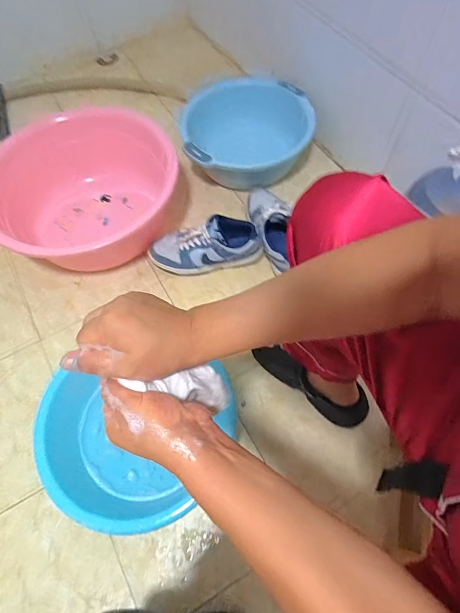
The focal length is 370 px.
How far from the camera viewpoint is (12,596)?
0.635 meters

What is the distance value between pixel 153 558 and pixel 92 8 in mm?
1566

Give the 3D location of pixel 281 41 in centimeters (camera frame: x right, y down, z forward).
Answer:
(16.4, -84.8, 116.9)

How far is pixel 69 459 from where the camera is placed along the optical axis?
0.636 m

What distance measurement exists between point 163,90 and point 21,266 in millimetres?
776

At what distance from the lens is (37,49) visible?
131.9 cm

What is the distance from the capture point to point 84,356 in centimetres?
30.6

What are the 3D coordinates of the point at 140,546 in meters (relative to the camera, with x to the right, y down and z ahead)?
(-0.161, 0.433, 0.662)

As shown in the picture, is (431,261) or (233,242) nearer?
(431,261)

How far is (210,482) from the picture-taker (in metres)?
0.276

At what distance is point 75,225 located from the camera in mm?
1014

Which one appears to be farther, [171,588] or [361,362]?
[171,588]

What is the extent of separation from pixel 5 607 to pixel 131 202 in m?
0.916

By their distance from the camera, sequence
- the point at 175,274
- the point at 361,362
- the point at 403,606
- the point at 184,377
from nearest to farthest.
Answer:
the point at 403,606
the point at 184,377
the point at 361,362
the point at 175,274

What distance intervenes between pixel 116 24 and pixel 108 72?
0.167m

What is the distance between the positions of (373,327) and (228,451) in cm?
16.2

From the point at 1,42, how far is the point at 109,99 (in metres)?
0.427

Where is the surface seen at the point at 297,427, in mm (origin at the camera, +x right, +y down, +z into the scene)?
(138, 247, 748)

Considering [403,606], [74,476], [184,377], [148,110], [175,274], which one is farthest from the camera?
[148,110]

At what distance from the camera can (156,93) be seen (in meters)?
1.272

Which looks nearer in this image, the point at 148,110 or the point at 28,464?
the point at 28,464

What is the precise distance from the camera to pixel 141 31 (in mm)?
1257

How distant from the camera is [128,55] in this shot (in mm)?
1323
